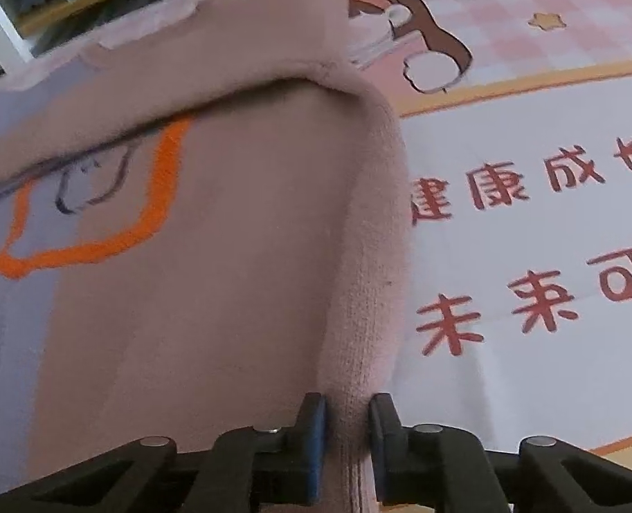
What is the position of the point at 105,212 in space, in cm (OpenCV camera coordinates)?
(-11.9, -2.6, 27.6)

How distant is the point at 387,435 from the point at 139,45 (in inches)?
16.71

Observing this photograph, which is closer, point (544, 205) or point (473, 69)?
point (544, 205)

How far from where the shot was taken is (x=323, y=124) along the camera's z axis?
10.40 inches

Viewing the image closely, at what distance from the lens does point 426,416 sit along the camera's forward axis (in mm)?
166

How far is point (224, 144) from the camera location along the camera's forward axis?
27.9 cm

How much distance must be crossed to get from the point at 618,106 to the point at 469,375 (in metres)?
0.17

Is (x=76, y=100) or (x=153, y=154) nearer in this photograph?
(x=153, y=154)

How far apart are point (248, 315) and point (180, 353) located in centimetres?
3.2

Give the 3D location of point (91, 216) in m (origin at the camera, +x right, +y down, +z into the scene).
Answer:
(-0.129, -0.024, 0.278)

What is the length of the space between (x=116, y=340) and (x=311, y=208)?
0.346ft

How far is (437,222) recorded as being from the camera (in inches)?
8.50

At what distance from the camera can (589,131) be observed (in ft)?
0.74

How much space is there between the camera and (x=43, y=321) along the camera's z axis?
0.24m

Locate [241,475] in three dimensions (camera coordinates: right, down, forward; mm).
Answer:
(-12, 35, 77)

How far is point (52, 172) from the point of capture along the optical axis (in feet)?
1.07

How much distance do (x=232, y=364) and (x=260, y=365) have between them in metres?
0.01

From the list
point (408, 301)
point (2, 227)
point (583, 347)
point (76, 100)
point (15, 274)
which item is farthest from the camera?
point (76, 100)

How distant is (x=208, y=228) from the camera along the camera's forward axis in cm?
24.1

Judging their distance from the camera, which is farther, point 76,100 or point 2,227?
point 76,100

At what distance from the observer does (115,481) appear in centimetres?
7.7

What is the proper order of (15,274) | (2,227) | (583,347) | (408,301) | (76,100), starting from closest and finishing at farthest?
(583,347)
(408,301)
(15,274)
(2,227)
(76,100)

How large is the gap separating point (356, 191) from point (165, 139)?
14.1cm
